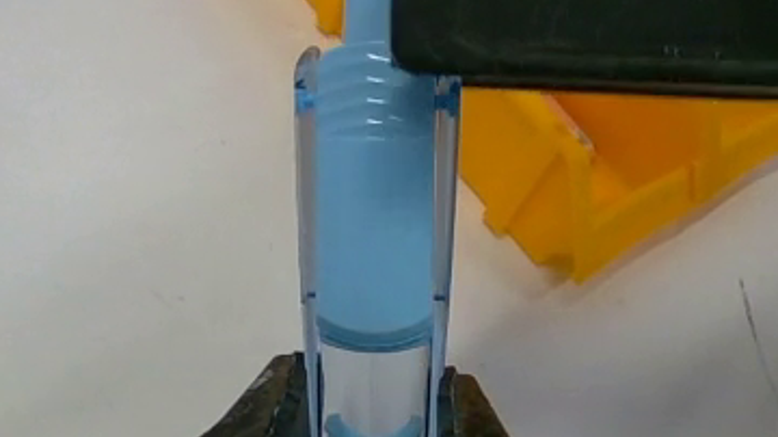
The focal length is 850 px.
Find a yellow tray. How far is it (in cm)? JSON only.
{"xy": [580, 176], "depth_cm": 39.3}
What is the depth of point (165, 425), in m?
0.33
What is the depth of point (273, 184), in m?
0.42
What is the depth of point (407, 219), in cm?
13.2
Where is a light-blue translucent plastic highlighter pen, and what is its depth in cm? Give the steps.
Pixel: (374, 124)
Edge pixels: (299, 191), (454, 191)
Span in pixels = 454 - 299 = 155 px
True span ≈ 2.5 cm
Depth = focal length · true span / span in pixels = 850 · 2.5 / 155 = 13.7 cm
